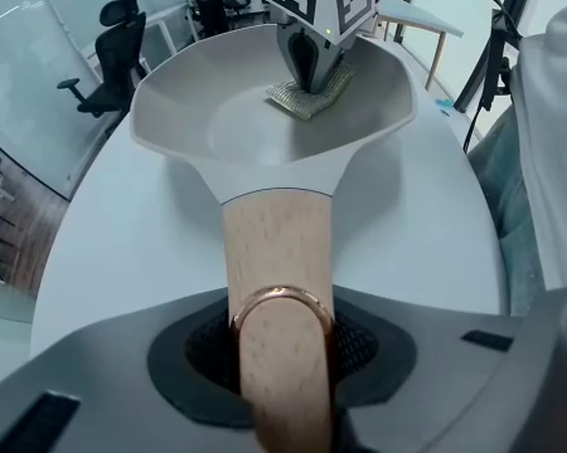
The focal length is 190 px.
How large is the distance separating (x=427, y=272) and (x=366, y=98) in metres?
0.22

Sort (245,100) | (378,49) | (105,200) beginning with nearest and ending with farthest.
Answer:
1. (378,49)
2. (105,200)
3. (245,100)

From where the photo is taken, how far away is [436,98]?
123.6 centimetres

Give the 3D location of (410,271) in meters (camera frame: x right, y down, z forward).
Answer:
(0.122, 0.047, 0.169)

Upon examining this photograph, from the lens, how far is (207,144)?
22.7 centimetres

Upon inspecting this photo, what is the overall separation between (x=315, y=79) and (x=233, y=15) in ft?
15.38

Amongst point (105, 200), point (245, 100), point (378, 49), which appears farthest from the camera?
point (245, 100)

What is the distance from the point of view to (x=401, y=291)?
0.16 m

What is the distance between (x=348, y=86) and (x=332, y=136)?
0.09 m

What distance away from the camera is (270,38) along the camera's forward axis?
8.57 inches

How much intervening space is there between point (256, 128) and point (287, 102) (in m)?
0.06

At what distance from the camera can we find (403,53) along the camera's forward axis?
5.120 feet

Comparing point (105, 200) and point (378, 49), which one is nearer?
point (378, 49)

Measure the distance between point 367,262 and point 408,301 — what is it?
0.05 metres

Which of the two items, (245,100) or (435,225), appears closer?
(435,225)

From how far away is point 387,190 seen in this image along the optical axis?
0.20 metres

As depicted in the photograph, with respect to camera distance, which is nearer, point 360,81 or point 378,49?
point 378,49

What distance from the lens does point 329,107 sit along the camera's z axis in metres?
0.24

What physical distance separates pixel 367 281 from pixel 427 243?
8.1cm

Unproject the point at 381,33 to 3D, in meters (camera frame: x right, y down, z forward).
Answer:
(1.430, -2.597, 1.647)

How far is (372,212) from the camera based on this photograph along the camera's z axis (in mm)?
191

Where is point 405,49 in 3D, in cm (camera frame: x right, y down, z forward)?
(168.1, -224.7, 160.7)

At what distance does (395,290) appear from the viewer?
0.16 meters
